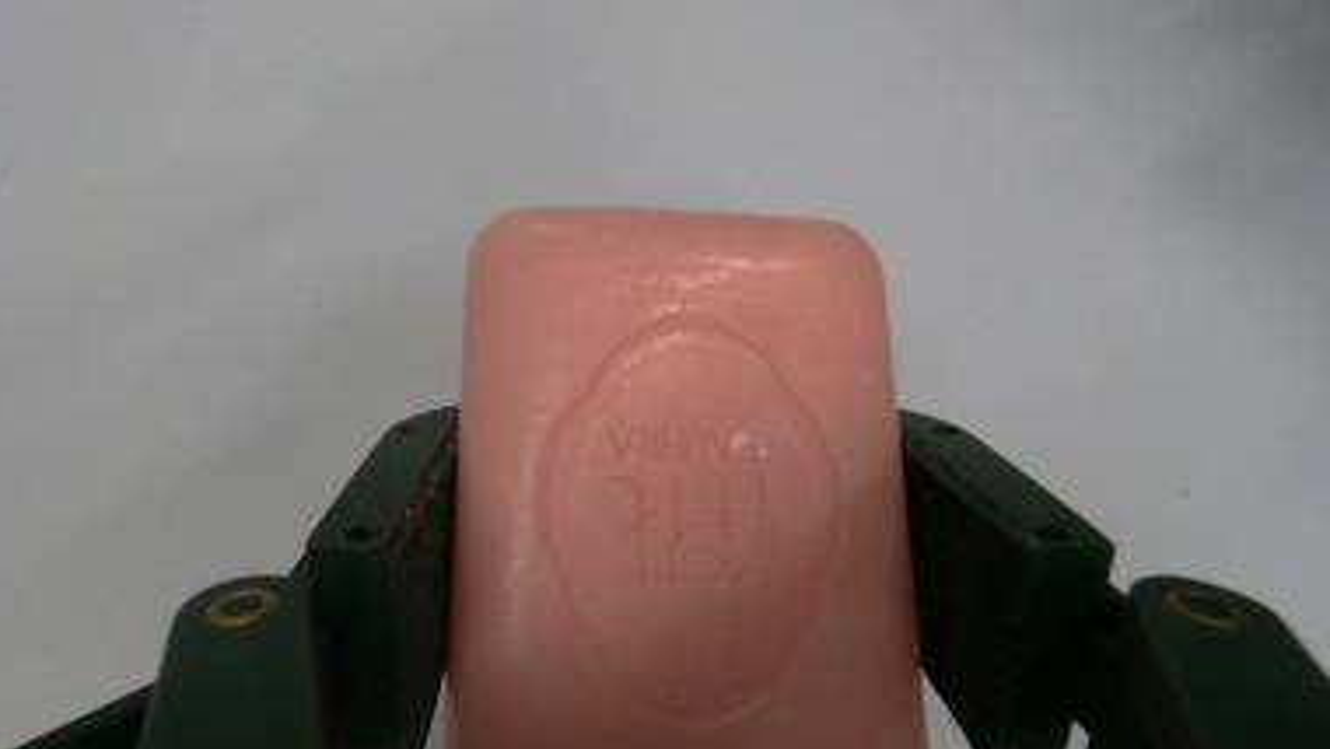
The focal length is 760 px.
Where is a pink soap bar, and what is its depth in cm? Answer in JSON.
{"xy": [687, 698], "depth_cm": 7.6}
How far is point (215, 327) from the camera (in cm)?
15.1
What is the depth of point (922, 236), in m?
0.165
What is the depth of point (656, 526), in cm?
7.9
